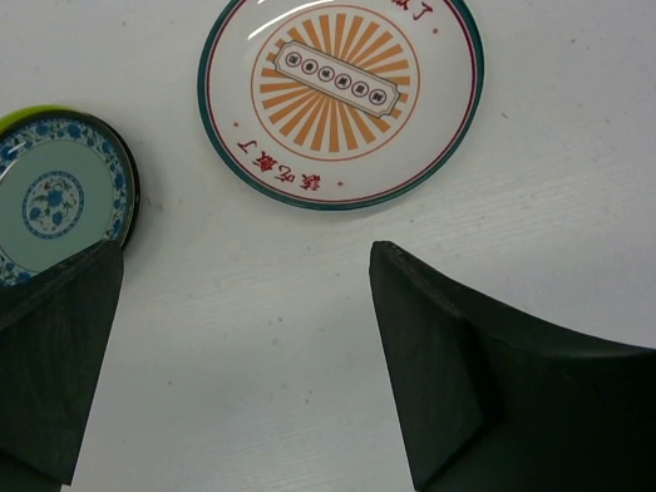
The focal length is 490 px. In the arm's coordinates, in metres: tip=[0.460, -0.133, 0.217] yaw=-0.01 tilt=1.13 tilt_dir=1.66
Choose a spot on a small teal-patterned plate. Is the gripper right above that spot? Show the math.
Small teal-patterned plate: pixel (52, 187)
Going straight down, the gripper lands at: (315, 288)
Offset right in the picture ≈ -0.200 m
Offset up in the picture ≈ 0.078 m
Picture right, in the arm's axes = (cos(yaw), sin(yaw)) = (cos(-0.01), sin(-0.01)) = (1.000, -0.010)
Picture up, in the arm's axes = (-sin(yaw), cos(yaw)) = (0.010, 1.000)
Move = offset right · picture right + offset up · picture up = -0.200 · (1.000, -0.010) + 0.078 · (0.010, 1.000) = (-0.199, 0.080) m
Target = tip + move = (0.460, -0.133) + (-0.199, 0.080) = (0.261, -0.053) m
Distance to move = √((-0.199)² + 0.080²) = 0.214 m
Lined up (within 0.02 m)? 0.214 ≥ 0.02, so no
